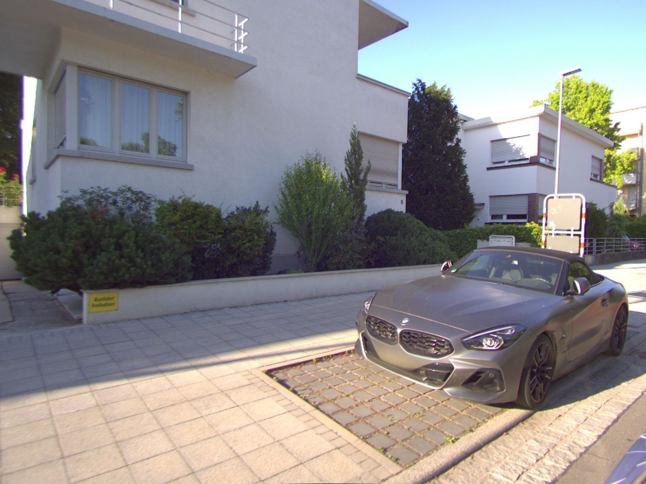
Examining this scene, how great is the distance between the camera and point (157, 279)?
5840mm

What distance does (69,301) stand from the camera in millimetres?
6188

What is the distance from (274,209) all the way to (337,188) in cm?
196

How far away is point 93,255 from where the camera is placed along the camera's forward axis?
5.42 meters

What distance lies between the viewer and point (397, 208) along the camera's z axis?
532 inches

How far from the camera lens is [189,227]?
23.5ft

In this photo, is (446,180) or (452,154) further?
(452,154)

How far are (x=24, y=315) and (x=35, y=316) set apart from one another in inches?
9.2

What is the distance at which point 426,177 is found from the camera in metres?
17.4

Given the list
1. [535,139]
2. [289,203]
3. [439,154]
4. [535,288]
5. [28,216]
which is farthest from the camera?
[535,139]

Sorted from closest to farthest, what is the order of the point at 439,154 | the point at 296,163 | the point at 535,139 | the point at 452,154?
the point at 296,163
the point at 439,154
the point at 452,154
the point at 535,139

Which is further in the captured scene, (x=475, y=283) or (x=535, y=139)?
(x=535, y=139)

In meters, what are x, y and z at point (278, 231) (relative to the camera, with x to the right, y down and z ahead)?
(-1.16, -0.27, 10.64)

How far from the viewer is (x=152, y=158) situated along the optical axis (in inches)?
335

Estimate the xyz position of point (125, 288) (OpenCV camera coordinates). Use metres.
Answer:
(-2.72, 0.61, 5.61)

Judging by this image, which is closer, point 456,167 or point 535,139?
point 456,167

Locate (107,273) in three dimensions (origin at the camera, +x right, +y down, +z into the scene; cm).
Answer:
(-280, 40, 527)

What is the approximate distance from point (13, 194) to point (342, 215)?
1445 centimetres

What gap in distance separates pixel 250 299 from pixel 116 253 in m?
2.26

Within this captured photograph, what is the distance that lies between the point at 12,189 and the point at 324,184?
14186mm

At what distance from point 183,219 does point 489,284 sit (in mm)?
5225

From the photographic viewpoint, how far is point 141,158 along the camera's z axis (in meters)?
8.37

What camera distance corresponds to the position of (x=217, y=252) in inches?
319
